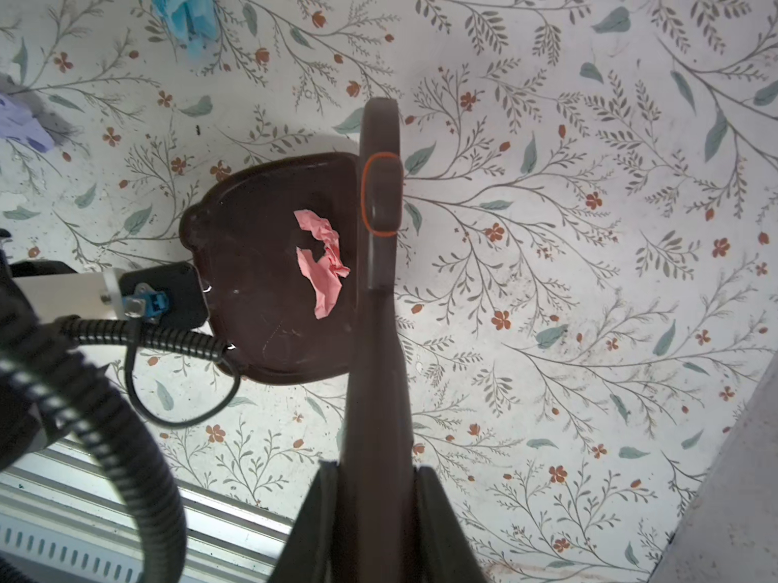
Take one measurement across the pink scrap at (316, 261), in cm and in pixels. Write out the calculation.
True span ≈ 3.1 cm
Opposite edges: (300, 267), (339, 254)
Span in the image = √((339 - 300)² + (267 - 254)²) = 41 px
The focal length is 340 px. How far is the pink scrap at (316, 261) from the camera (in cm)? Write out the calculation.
Depth = focal length · true span / span in the image = 340 · 3.1 / 41 = 25.7 cm
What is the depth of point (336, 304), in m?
0.275
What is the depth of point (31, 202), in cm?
29.5
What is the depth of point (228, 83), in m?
0.283
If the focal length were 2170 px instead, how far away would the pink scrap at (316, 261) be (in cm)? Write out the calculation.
Depth = focal length · true span / span in the image = 2170 · 3.1 / 41 = 164.1 cm
